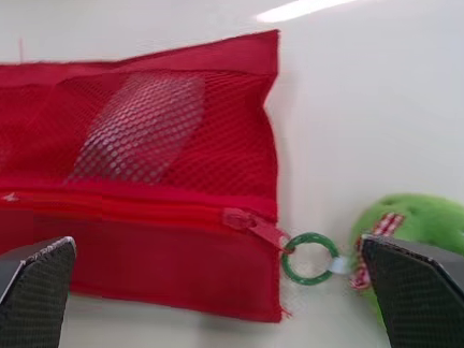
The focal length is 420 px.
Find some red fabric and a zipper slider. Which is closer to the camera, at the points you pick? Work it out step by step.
Red fabric: pixel (176, 122), depth ~ 20.0 cm
Zipper slider: pixel (236, 217), depth ~ 16.2 cm
Depths: 16.2 < 20.0
Closer to the camera: zipper slider
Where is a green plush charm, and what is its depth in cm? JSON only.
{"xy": [426, 219], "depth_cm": 17.1}
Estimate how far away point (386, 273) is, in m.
0.090
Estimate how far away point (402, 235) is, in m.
0.169
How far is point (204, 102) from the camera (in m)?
0.212
